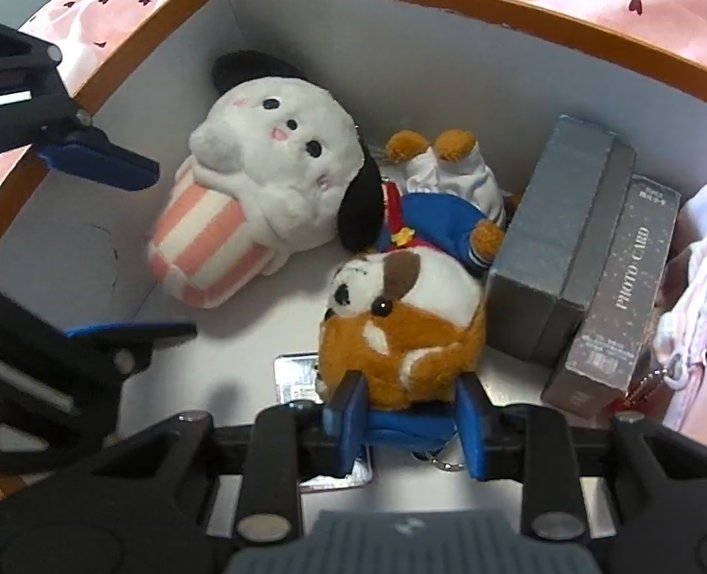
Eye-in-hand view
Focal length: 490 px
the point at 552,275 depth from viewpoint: 14.8 cm
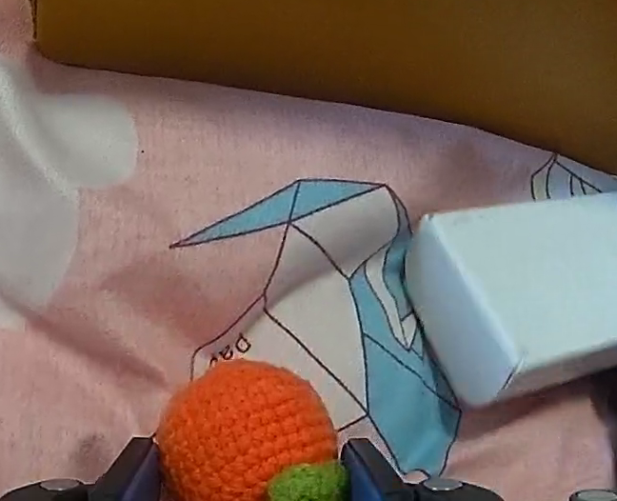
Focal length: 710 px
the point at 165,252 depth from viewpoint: 17.7 cm
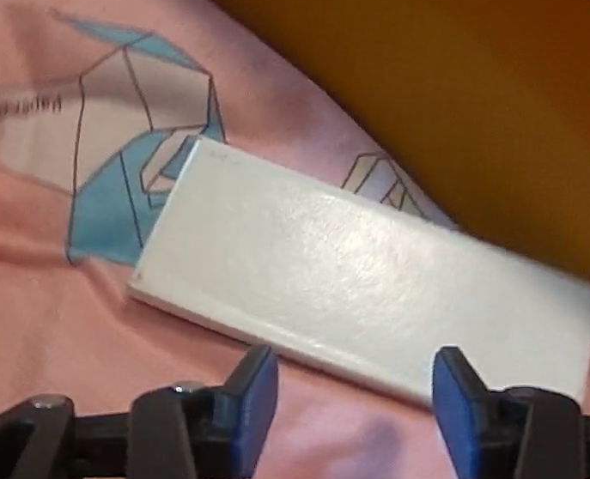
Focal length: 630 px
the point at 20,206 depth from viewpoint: 22.1 cm
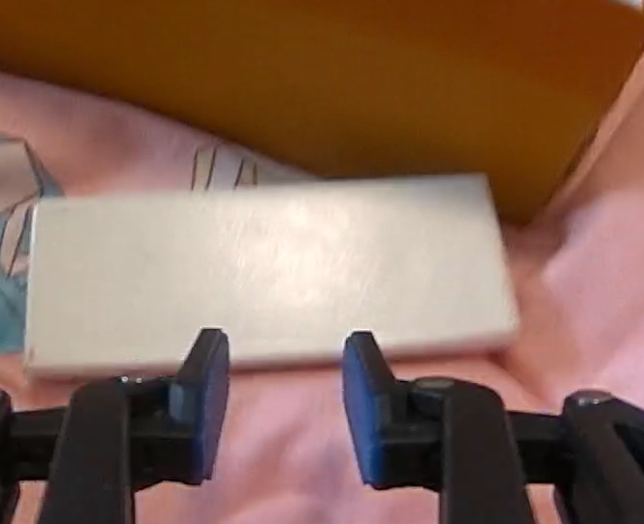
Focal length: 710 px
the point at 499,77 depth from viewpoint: 21.3 cm
